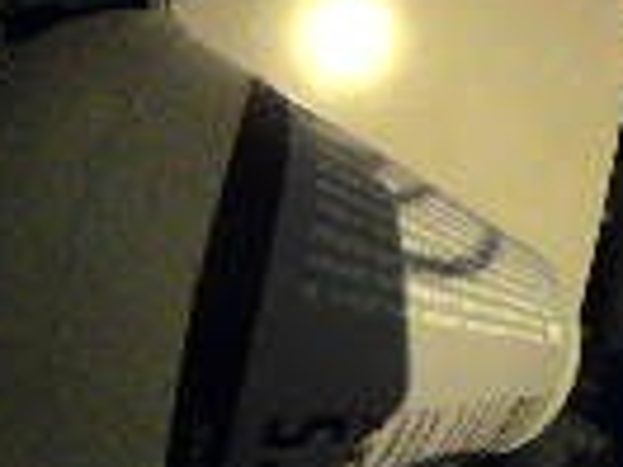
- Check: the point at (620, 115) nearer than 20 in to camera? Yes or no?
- Yes
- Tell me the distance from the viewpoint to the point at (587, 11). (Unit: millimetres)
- Around 259 mm
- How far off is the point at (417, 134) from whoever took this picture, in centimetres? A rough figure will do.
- Around 29 cm
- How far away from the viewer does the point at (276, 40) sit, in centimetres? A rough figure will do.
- Around 29 cm
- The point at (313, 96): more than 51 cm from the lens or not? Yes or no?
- No
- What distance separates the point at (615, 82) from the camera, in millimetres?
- Around 268 mm
